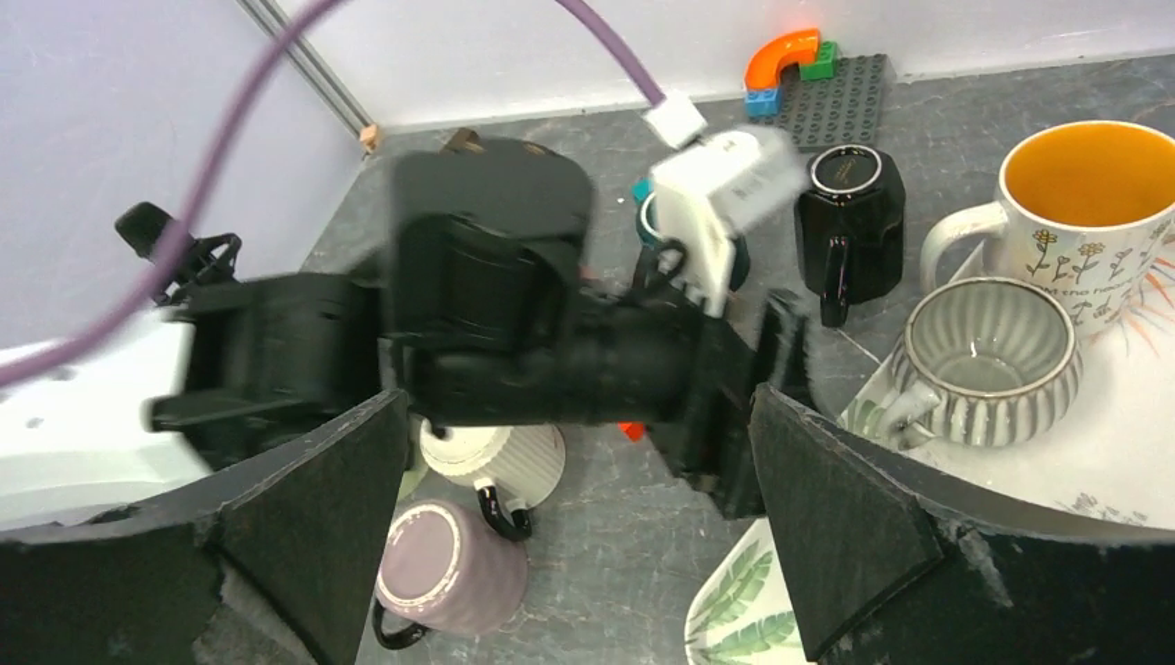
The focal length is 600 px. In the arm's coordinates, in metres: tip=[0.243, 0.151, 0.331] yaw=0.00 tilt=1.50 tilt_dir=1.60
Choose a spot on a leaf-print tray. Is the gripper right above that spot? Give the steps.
Leaf-print tray: pixel (1091, 470)
Spot straight below the gripper: (766, 615)
Offset right in the picture ≈ 0.208 m
Offset up in the picture ≈ 0.066 m
Picture right, in the arm's axes = (cos(yaw), sin(yaw)) = (cos(0.00), sin(0.00)) = (1.000, 0.000)
Picture up, in the arm's axes = (-sin(yaw), cos(yaw)) = (0.000, 1.000)
Move = offset right × picture right + offset up × picture up = 0.208 × (1.000, 0.000) + 0.066 × (0.000, 1.000) = (0.208, 0.066) m
Target = tip + move = (0.243, 0.151) + (0.208, 0.066) = (0.451, 0.217) m
Length of the move = √(0.208² + 0.066²) = 0.218 m
Lined up (within 0.02 m)? 0.218 ≥ 0.02, so no
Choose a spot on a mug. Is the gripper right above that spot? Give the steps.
Mug: pixel (985, 363)
Spot straight below the gripper: (766, 615)
Offset right in the picture ≈ 0.178 m
Offset up in the picture ≈ 0.149 m
Picture right, in the arm's axes = (cos(yaw), sin(yaw)) = (cos(0.00), sin(0.00)) = (1.000, 0.000)
Picture up, in the arm's axes = (-sin(yaw), cos(yaw)) = (0.000, 1.000)
Move = offset right × picture right + offset up × picture up = 0.178 × (1.000, 0.000) + 0.149 × (0.000, 1.000) = (0.178, 0.149) m
Target = tip + move = (0.243, 0.151) + (0.178, 0.149) = (0.421, 0.300) m
Length of the move = √(0.178² + 0.149²) = 0.232 m
Lined up (within 0.02 m)? 0.232 ≥ 0.02, so no
